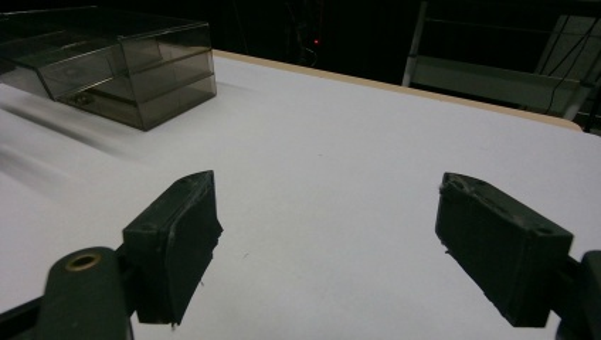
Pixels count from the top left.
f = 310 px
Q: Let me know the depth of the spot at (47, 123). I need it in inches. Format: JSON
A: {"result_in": 14.8}
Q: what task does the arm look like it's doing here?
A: Unclear, gripper is open and empty
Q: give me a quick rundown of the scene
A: A dark two-jaw gripper is open over a white tabletop. A smoky see-through plastic container with tiers sits at the upper left, and the background is dark with a small red light and some cables.
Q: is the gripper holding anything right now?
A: No, the jaws are open with nothing between them.
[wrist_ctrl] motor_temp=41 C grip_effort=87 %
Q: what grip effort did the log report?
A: 87 %
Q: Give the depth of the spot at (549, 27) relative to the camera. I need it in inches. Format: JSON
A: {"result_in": 59.0}
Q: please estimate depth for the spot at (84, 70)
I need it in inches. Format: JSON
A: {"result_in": 11.6}
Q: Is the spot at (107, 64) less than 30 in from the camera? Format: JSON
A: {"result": true}
